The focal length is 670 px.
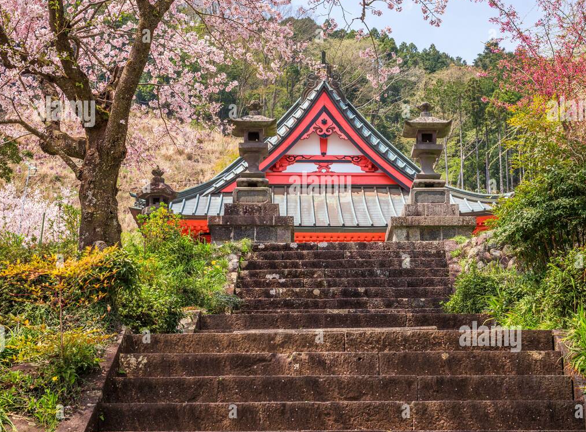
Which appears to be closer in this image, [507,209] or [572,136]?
[507,209]

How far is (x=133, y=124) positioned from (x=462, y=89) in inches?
927

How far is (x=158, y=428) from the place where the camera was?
18.3ft

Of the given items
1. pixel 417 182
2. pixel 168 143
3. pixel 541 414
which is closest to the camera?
pixel 541 414

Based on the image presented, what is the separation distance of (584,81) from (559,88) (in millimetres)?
621

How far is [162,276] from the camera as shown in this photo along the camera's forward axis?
9.15 metres

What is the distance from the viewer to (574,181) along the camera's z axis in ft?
26.1

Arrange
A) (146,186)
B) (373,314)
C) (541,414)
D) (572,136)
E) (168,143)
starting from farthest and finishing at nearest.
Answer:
1. (168,143)
2. (146,186)
3. (572,136)
4. (373,314)
5. (541,414)

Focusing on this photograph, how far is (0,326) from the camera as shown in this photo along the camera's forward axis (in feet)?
21.1

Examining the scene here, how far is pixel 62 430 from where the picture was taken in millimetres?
5259

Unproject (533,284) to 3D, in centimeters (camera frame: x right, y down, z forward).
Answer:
(290, 82, 798)

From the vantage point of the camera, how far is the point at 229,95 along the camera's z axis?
4562cm

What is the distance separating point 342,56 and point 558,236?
32.8 meters

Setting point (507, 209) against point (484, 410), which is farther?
point (507, 209)

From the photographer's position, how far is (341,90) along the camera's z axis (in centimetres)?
1817

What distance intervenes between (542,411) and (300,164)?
12.6 m

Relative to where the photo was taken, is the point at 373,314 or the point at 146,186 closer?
the point at 373,314

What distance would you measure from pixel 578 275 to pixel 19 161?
613 inches

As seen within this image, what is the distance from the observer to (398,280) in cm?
1038

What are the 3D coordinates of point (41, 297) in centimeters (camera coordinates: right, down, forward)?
(-255, 82, 691)

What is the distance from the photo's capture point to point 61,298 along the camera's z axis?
6.79 metres

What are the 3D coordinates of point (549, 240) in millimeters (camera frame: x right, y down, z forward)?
(3156, 302, 8130)

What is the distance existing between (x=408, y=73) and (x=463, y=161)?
29.1ft
